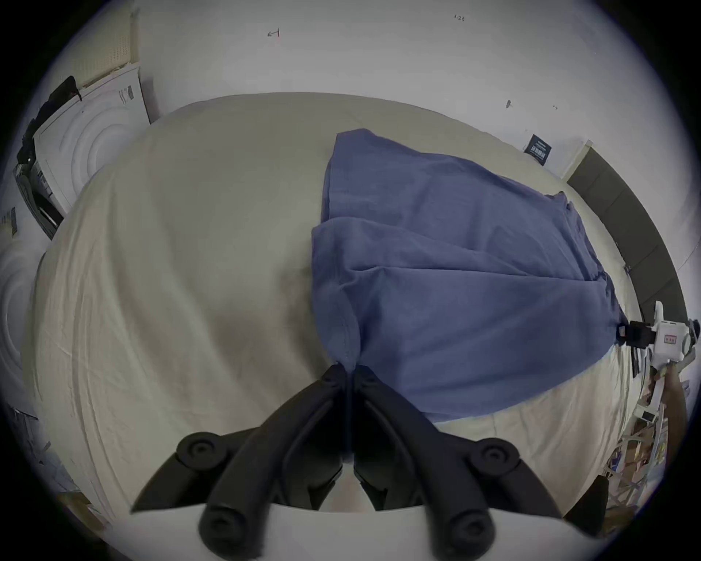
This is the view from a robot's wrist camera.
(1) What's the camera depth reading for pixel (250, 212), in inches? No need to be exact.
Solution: 7
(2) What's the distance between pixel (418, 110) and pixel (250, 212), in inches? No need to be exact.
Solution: 28
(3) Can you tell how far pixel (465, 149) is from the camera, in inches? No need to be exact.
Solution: 14
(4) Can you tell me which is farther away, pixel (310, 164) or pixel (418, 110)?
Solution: pixel (418, 110)
